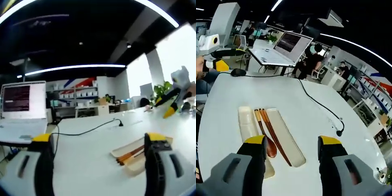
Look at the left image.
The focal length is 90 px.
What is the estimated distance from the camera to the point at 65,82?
496.2cm

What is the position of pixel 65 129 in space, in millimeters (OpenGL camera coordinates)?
(-260, -256, -625)

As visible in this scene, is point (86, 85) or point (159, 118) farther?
point (86, 85)

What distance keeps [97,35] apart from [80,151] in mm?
2690

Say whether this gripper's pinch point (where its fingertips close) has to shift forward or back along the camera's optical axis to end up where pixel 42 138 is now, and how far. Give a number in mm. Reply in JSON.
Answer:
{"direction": "back", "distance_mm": 44}

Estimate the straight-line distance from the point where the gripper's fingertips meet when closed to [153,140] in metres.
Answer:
0.08

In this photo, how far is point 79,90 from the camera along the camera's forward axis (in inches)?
198.15

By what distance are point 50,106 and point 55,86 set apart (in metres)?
1.62

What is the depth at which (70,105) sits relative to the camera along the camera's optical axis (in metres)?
4.83

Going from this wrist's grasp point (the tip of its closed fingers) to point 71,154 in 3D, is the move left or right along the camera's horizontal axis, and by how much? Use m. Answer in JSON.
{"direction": "left", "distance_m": 0.113}

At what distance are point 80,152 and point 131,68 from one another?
4.25m

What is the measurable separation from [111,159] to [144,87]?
10.338ft

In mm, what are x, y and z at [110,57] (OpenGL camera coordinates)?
(559, 1760, -3424)

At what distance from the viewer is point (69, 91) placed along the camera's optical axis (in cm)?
493.8

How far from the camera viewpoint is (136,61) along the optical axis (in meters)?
3.35

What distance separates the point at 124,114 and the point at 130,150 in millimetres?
730

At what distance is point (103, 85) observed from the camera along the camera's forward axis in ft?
17.60

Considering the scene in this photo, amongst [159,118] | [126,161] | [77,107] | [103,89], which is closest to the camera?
[126,161]

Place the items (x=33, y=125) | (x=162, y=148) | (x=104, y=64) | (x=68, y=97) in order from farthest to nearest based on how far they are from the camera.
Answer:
(x=68, y=97)
(x=104, y=64)
(x=33, y=125)
(x=162, y=148)

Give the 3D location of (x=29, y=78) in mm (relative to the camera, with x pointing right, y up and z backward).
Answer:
(-4237, 1148, -3931)

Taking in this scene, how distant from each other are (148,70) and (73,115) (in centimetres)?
436.9

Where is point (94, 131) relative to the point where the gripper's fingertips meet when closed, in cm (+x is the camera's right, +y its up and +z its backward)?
(-2.1, -18.3, -43.2)

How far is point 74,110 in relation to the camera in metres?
4.87

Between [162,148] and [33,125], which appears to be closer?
[162,148]

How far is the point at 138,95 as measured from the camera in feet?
11.68

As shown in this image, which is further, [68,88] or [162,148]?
[68,88]

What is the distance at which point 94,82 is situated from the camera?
522.5 centimetres
